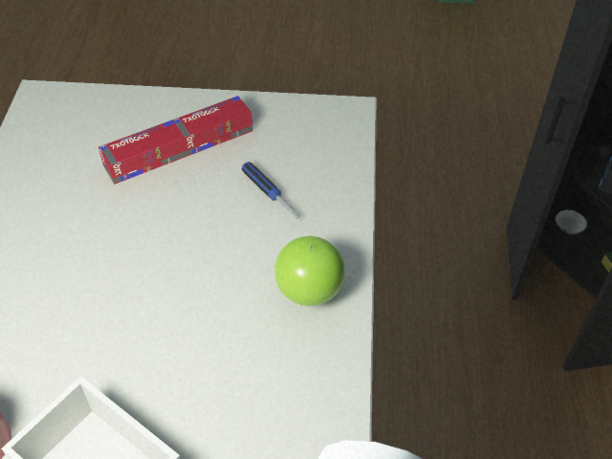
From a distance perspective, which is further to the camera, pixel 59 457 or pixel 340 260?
pixel 340 260

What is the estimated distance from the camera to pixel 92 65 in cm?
268.7

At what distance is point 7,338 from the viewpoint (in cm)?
91.4

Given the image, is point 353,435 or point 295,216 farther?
point 295,216

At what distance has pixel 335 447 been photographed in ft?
1.306

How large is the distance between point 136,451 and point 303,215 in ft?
1.213

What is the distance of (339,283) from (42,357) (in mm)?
346

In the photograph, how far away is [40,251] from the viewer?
0.997 meters

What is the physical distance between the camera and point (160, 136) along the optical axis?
1.078m

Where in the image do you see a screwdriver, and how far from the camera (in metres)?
(266, 185), 1.048 metres

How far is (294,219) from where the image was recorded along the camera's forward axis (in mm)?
1033

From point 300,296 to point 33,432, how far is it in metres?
0.313

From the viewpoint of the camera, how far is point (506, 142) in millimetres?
2461

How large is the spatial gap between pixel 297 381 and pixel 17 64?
217.1 centimetres

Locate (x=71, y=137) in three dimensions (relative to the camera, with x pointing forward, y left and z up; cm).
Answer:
(112.9, 33.2, 13.1)

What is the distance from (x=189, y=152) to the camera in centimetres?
110.2

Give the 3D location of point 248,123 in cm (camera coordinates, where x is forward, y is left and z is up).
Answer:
(112.3, 8.1, 14.9)
